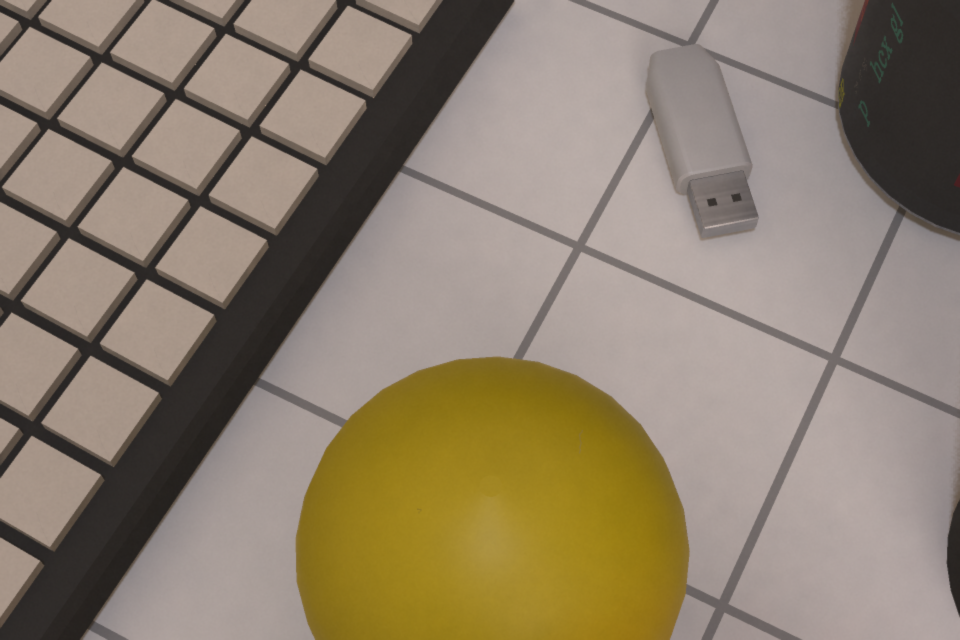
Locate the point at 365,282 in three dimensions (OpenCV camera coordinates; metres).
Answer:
(-0.024, -0.008, 0.326)

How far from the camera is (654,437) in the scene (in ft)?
1.019

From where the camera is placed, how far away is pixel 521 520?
234 mm

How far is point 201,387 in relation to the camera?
301mm

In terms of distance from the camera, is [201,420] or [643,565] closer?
[643,565]

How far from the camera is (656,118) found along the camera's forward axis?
13.30 inches

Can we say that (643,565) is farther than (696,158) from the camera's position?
No

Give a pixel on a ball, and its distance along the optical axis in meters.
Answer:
[492,514], 0.234 meters

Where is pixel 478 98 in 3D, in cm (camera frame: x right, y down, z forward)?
(0.0, -4.9, 34.6)

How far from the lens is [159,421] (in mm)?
298

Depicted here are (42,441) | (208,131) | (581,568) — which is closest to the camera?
(581,568)

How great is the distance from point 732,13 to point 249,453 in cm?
14.8

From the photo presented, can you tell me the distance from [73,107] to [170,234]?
0.037m

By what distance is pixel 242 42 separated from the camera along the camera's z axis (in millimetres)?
332

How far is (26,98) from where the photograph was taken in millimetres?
327

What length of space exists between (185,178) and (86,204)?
2.1 centimetres

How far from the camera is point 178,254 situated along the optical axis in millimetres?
310

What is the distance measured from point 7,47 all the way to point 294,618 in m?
0.140
